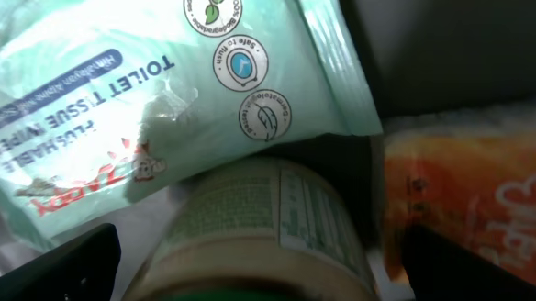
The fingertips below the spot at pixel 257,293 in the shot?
no
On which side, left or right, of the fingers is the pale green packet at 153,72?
left
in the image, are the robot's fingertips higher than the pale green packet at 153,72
no
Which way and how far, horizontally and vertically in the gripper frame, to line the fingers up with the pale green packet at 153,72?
2.7 cm to the left, 5.3 cm up
